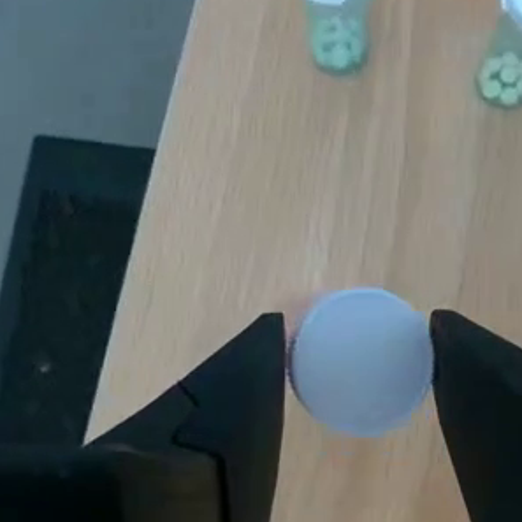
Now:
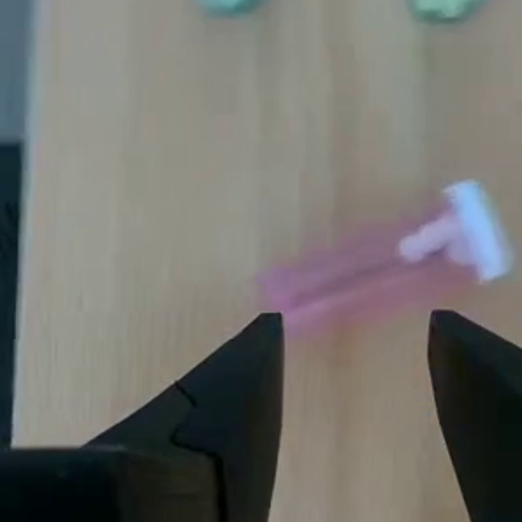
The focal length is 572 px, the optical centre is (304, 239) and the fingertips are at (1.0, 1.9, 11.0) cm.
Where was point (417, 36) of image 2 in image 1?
[480, 115]
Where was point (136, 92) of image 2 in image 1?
[252, 122]
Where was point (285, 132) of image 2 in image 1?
[364, 173]
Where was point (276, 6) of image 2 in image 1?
[374, 73]
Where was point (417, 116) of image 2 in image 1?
[470, 177]
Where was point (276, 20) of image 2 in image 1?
[372, 84]
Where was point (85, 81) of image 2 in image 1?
[213, 107]
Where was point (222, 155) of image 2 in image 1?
[310, 182]
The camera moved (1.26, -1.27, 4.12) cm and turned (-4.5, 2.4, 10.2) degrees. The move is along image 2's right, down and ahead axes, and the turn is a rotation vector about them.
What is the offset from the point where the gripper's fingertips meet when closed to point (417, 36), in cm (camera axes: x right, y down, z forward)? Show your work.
Match in image 1: (480, 115)
Lens distortion: small
Without the rotation = (480, 115) rotated by (4.5, -2.4, -10.2) degrees = (429, 41)
Disparity in x = 429 - 417 = 12 px
Pixels from centre = 429 - 304 = 125 px
Depth = (focal length * move right - pixels from centre * move ahead) / disparity = (572 * 1.26 - 125 * 4.12) / 12 = (720.72 - 515) / 12 = 205.72 / 12 = 17.1 cm
Right of the camera = (x - centre x) * depth / focal length = (417 - 304) * 17.1 / 572 = 3.4 cm
Down from the camera = (y - centre y) * depth / focal length = (36 - 239) * 17.1 / 572 = -6.1 cm
Offset = (right, down, depth) - fingertips = (3.4, -6.1, 17.1) - (1.0, 1.9, 11.0) = (2.4, -8.0, 6.1) cm
Between the fingers? no
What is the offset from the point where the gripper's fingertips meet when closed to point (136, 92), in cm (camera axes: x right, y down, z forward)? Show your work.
Match in image 1: (252, 122)
Lens distortion: small
Without the rotation = (252, 122) rotated by (4.5, -2.4, -10.2) degrees = (202, 87)
Disparity in x = 202 - 136 = 66 px
Pixels from centre = 202 - 304 = -102 px
Depth = (focal length * move right - pixels from centre * move ahead) / disparity = (572 * 1.26 - (-102) * 4.12) / 66 = (720.72 - (-420.24)) / 66 = 1140.96 / 66 = 17.3 cm
Right of the camera = (x - centre x) * depth / focal length = (136 - 304) * 17.3 / 572 = -5.1 cm
Down from the camera = (y - centre y) * depth / focal length = (92 - 239) * 17.3 / 572 = -4.4 cm
Offset = (right, down, depth) - fingertips = (-5.1, -4.4, 17.3) - (1.0, 1.9, 11.0) = (-6.1, -6.3, 6.3) cm
Between the fingers? no
